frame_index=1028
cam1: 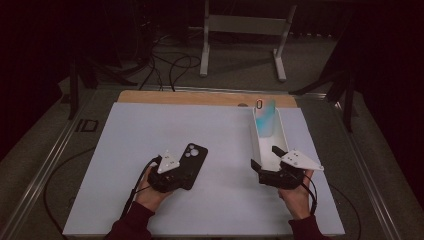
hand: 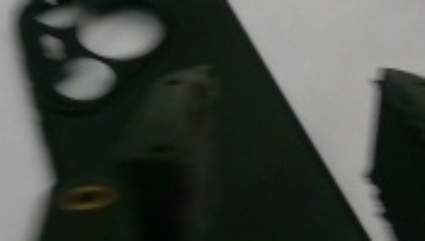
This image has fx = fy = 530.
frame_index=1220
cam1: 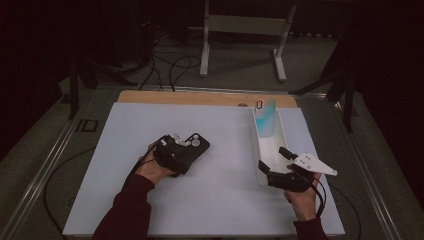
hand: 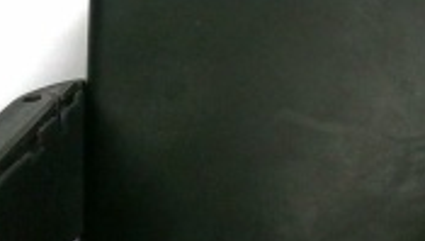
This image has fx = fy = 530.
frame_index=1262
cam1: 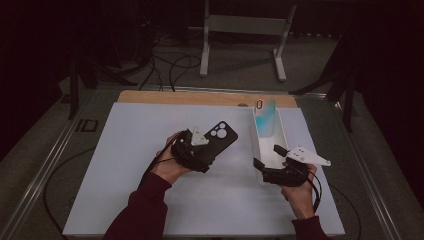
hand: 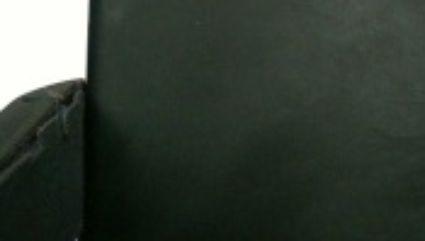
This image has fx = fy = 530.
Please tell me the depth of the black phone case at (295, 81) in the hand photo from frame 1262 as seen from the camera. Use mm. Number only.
81
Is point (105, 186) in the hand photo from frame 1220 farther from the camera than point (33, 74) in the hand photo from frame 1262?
No.
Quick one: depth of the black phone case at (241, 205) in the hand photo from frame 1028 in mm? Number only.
150
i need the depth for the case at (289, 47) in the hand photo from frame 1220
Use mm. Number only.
82
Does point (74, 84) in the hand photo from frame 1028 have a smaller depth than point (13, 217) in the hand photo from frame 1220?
No.
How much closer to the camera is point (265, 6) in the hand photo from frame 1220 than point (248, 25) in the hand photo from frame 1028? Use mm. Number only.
120
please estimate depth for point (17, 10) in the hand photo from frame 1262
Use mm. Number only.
270
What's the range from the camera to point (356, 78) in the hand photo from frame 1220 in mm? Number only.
81
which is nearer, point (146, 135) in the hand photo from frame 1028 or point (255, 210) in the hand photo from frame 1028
point (146, 135) in the hand photo from frame 1028
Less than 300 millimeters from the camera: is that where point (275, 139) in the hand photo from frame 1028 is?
Yes.
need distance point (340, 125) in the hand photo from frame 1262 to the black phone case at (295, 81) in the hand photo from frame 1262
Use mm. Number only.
10
